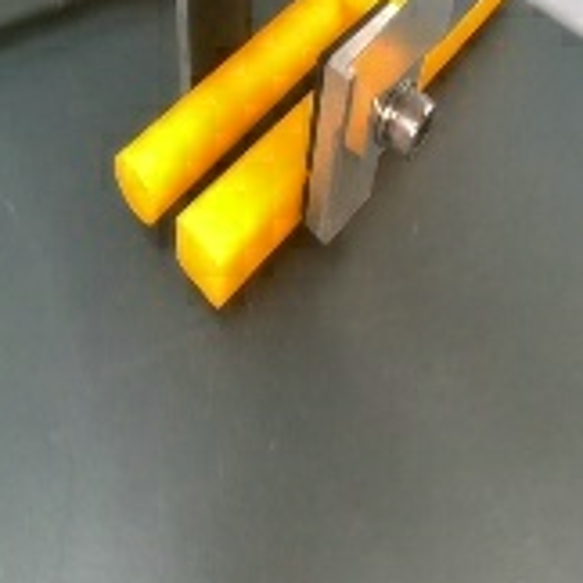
Work out how much farther the spot at (x=318, y=304) lies from the camera than the spot at (x=120, y=455) does.
about 2.2 centimeters
The spot at (x=563, y=257) is how far from the camera?
about 16.0 centimeters
Along the viewing direction, how far away is the spot at (x=239, y=372)?
about 13.4 centimeters
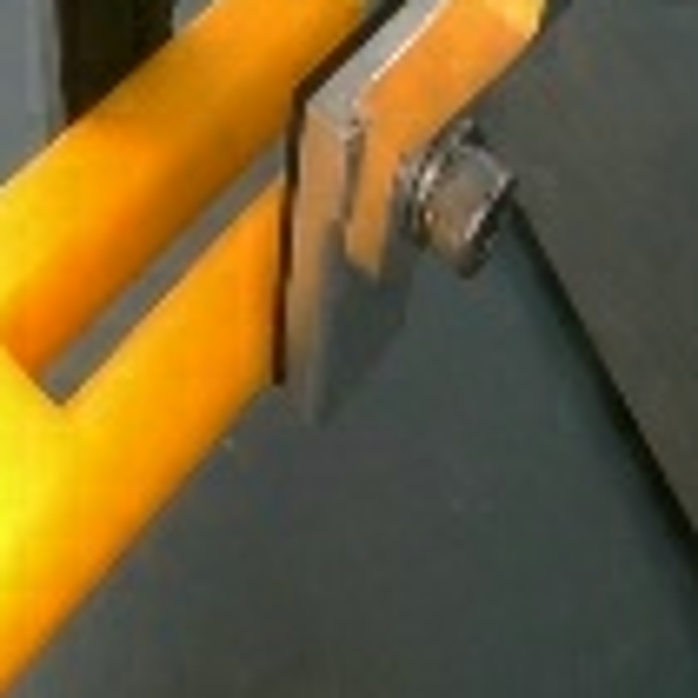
Work out how much farther the spot at (x=541, y=136) lies from the camera than the spot at (x=495, y=555) does.
about 4.1 centimeters
The spot at (x=568, y=355) is how far from the camera?
about 26.8 centimeters
Along the viewing direction, how far away is the spot at (x=661, y=169)?
about 25.8 centimeters
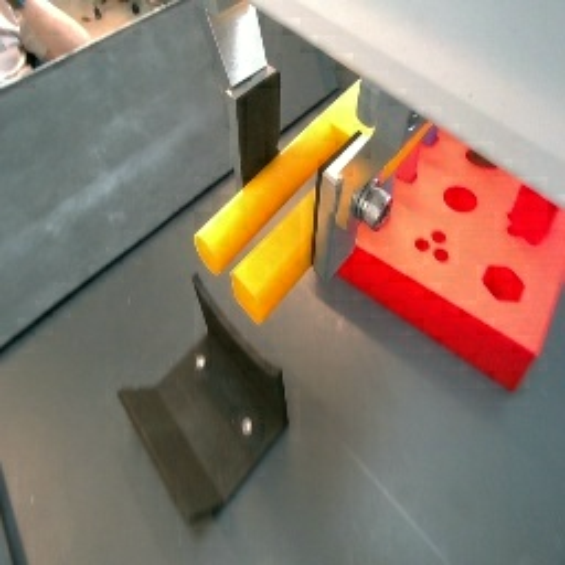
Work out how much farther the spot at (x=418, y=268) lies from the camera than the spot at (x=329, y=532) does.
about 6.4 centimeters
The spot at (x=515, y=157) is how far from the camera?
about 6.1 centimeters
Along the viewing direction, how far away is the spot at (x=272, y=367)?
about 27.9 centimeters
